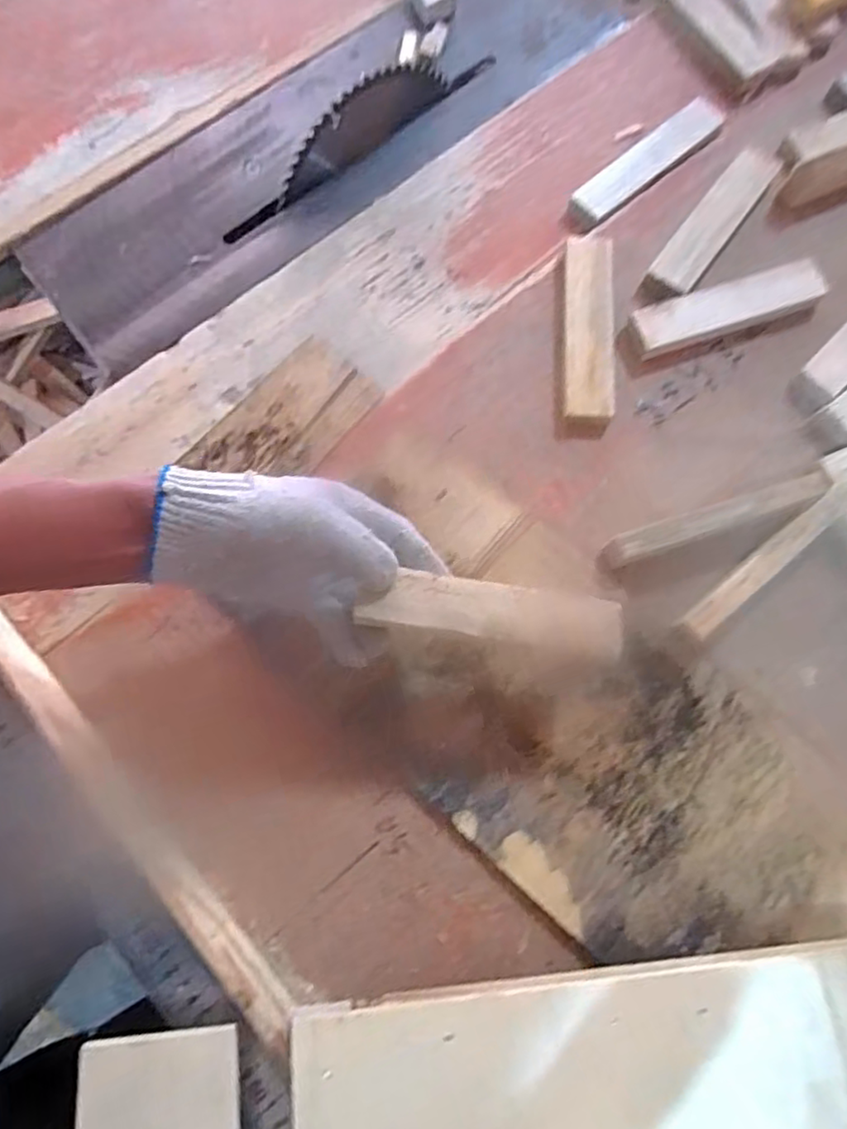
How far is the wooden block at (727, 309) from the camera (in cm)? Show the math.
Edge pixels: (631, 338), (825, 280)
Physical size ≈ 15.9 cm
Apparent size = sqrt((825 - 631)^2 + (338 - 280)^2) = 202 px
Focal length ≈ 640 px
Distance = focal length * physical size / apparent size = 640 * 15.9 / 202 = 50.4 cm
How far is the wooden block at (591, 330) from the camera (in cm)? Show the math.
Edge pixels: (588, 234), (588, 426)
Physical size ≈ 15.1 cm
Apparent size = 426 - 234 = 192 px
Distance = focal length * physical size / apparent size = 640 * 15.1 / 192 = 50.3 cm
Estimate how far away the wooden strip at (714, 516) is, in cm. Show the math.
Edge pixels: (597, 559), (833, 483)
Physical size ≈ 18.1 cm
Apparent size = sqrt((833 - 597)^2 + (559 - 483)^2) = 248 px
Distance = focal length * physical size / apparent size = 640 * 18.1 / 248 = 46.7 cm
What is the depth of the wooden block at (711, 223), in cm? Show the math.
Edge pixels: (765, 152), (656, 298)
Physical size ≈ 15.0 cm
Apparent size = sqrt((765 - 656)^2 + (298 - 152)^2) = 182 px
Distance = focal length * physical size / apparent size = 640 * 15.0 / 182 = 52.7 cm
